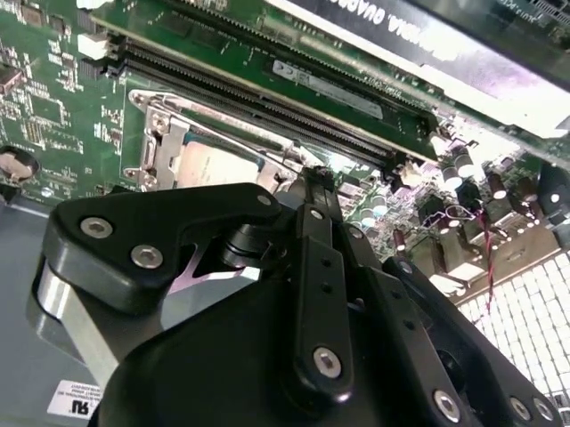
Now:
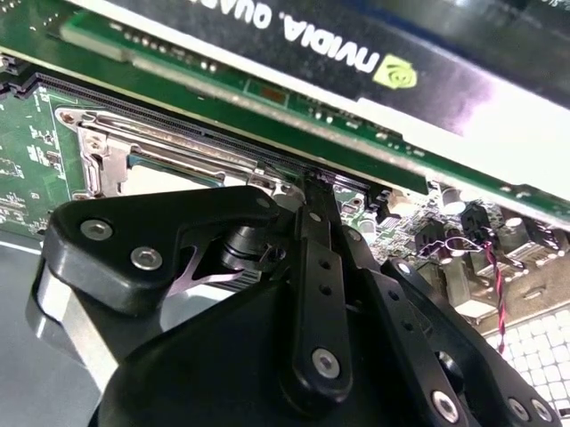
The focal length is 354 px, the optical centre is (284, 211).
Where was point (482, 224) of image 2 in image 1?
[475, 197]
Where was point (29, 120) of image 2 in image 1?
[103, 100]
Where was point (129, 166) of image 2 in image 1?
[184, 143]
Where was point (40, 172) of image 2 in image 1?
[99, 148]
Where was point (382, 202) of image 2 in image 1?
[396, 175]
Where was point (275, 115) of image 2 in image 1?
[374, 73]
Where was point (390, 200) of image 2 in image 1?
[403, 173]
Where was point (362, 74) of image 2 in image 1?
[427, 51]
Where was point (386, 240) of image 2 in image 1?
[393, 215]
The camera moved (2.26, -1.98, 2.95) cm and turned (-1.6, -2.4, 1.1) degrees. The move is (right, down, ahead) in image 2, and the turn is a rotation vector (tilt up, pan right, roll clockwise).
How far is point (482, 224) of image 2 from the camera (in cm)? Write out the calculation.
Same point in image 1: (475, 197)
Lens distortion: small
Corrected for the turn = (475, 197) rotated by (1.6, 2.4, -1.1) degrees = (495, 183)
Disparity in y = 183 − 224 = -41 px
Pixels from centre = 183 − 211 = -28 px
Depth = (focal length × move down − pixels from centre × move ahead) / disparity = (354 × (-1.98) − (-28) × 2.95) / (-41) = (-700.92 − (-82.6)) / (-41) = -618.32 / (-41) = 15.1 cm
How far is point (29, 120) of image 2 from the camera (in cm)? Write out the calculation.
Same point in image 1: (103, 100)
Lens distortion: small
Corrected for the turn = (103, 100) rotated by (1.6, 2.4, -1.1) degrees = (118, 95)
Disparity in x = 118 − 29 = 89 px
Pixels from centre = 118 − 284 = -166 px
Depth = (focal length × move right − pixels from centre × move ahead) / disparity = (354 × 2.26 − (-166) × 2.95) / 89 = (800.04 − (-489.7)) / 89 = 1289.74 / 89 = 14.5 cm
